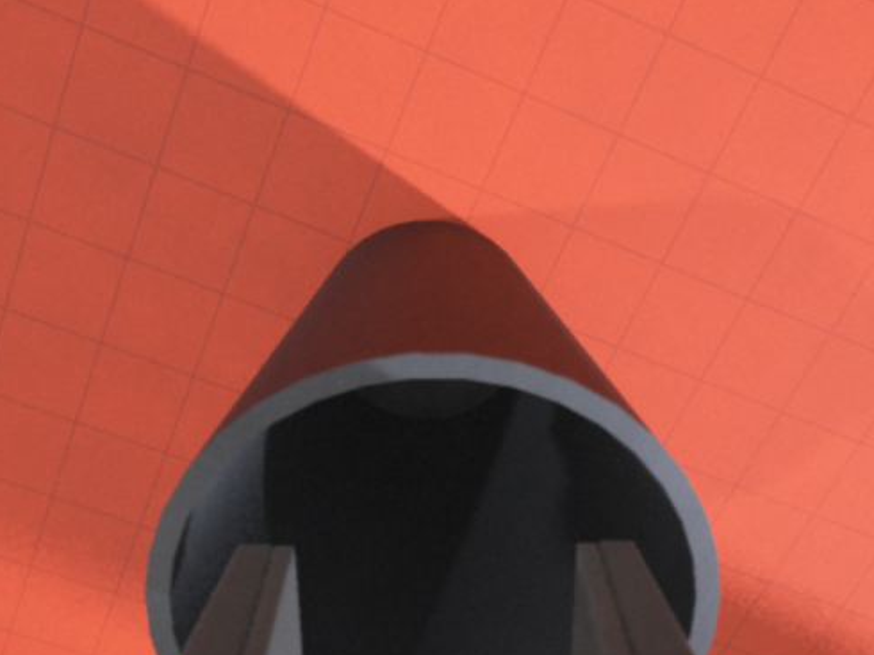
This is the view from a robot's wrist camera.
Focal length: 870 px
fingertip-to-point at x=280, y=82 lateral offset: Left by 32 millimeters
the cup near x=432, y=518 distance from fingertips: 75 millimeters
